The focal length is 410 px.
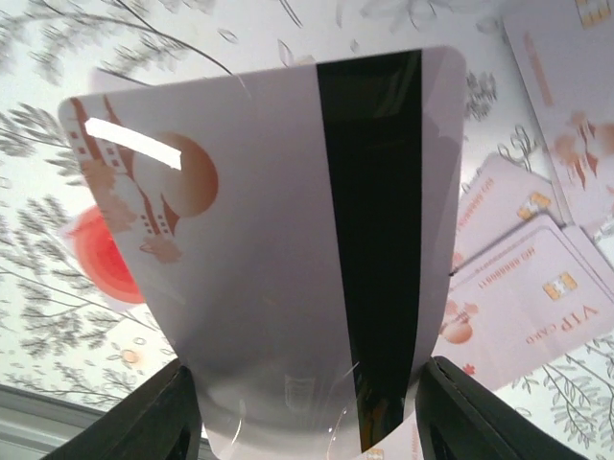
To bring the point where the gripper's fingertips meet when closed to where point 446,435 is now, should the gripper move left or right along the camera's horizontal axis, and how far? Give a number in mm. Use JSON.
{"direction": "right", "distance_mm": 25}

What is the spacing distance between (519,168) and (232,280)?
0.138 m

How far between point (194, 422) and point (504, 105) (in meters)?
0.149

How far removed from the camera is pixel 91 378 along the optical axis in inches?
9.41

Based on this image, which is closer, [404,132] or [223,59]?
[404,132]

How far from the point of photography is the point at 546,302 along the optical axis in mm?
177

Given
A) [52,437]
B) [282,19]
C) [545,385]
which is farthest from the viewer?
[52,437]

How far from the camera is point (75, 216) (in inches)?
7.95

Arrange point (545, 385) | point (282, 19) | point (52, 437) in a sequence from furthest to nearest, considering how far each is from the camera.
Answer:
1. point (52, 437)
2. point (545, 385)
3. point (282, 19)

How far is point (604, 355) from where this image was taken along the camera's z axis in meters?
0.185

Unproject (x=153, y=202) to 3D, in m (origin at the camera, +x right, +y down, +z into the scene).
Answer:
(-0.023, -0.004, 0.061)

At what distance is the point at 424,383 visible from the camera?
0.089m

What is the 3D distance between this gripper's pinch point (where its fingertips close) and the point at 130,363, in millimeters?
173

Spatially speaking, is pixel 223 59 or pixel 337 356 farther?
pixel 223 59

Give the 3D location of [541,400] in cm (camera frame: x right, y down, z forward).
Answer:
(11.4, 8.3, 19.8)

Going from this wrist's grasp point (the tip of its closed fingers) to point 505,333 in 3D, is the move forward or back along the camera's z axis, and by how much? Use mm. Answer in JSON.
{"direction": "forward", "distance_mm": 90}

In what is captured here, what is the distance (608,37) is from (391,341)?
139mm

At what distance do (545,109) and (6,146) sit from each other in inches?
9.28

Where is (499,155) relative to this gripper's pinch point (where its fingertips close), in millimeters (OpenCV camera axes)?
(74, -64, 67)

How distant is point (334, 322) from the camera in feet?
0.240

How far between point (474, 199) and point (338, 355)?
11.6 centimetres

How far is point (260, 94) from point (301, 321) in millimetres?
40

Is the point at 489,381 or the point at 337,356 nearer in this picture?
the point at 337,356

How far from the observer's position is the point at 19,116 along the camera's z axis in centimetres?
18.8

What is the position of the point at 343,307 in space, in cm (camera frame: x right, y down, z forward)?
(0.6, 1.3, 7.1)

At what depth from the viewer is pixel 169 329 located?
78 millimetres

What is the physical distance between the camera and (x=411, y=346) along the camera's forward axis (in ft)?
0.259
